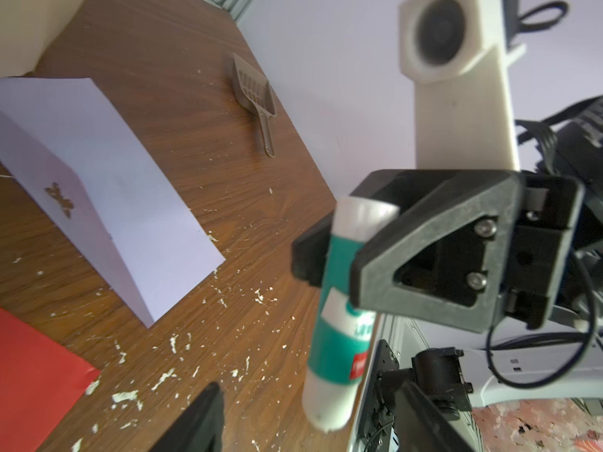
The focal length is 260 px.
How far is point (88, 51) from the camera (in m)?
0.279
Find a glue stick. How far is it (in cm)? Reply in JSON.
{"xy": [339, 332], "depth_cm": 9.5}
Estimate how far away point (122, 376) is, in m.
0.202
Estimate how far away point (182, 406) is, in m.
0.225
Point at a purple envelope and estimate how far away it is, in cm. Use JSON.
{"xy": [96, 188], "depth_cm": 23.6}
